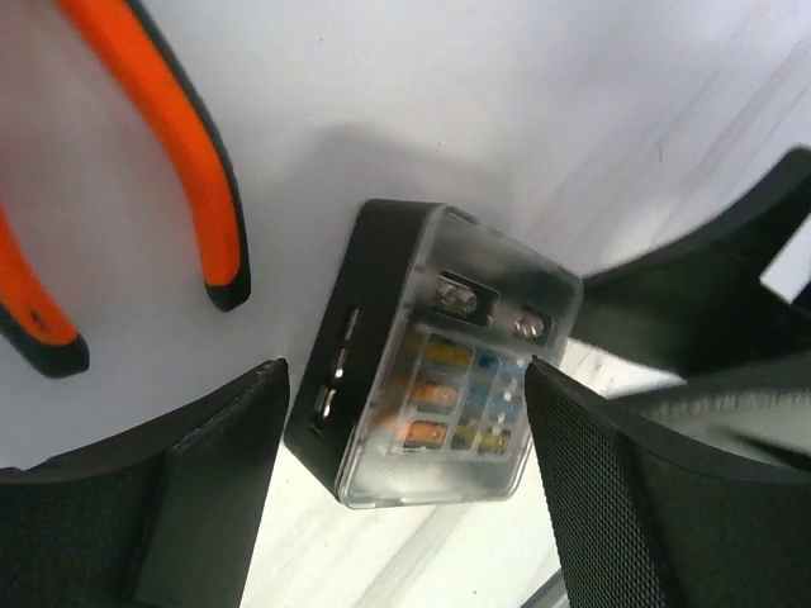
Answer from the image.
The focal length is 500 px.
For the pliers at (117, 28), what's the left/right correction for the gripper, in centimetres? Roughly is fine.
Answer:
I'd say 5 cm left.
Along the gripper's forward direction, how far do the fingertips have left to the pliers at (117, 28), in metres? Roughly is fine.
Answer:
Roughly 0.02 m ahead of the tips.
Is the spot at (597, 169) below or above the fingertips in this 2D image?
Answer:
The spot at (597, 169) appears above the fingertips in the 2D image.
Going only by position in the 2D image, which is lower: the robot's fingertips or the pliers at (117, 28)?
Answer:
In the 2D image, the robot's fingertips appear lower than the pliers at (117, 28).
